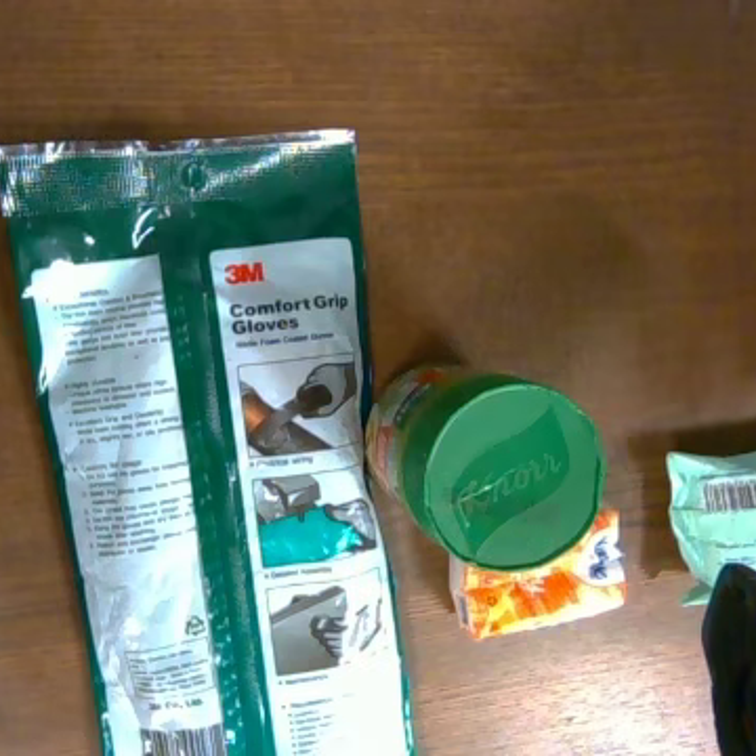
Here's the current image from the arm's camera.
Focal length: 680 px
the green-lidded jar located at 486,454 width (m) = 0.062
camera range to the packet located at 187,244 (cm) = 27.2
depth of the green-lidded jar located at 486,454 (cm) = 22.5
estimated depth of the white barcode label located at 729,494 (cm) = 30.5
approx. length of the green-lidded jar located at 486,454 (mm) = 89
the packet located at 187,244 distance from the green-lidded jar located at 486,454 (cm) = 14.2
